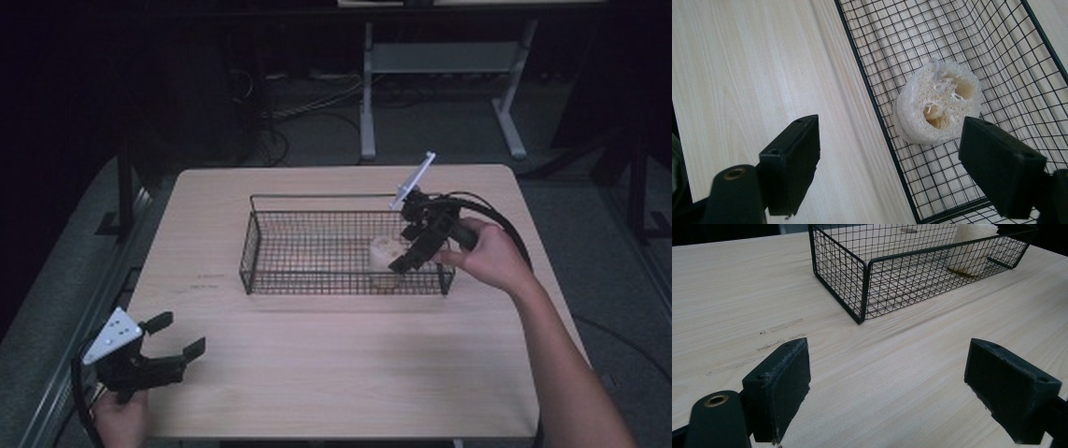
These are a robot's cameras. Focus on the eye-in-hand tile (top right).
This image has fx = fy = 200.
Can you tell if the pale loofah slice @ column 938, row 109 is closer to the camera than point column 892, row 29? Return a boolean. true
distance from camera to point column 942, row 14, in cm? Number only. 25
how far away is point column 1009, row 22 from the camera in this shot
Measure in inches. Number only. 10
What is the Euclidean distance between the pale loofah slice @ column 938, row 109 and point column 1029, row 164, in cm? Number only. 9
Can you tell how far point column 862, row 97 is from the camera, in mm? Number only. 243
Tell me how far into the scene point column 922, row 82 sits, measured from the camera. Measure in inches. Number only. 6
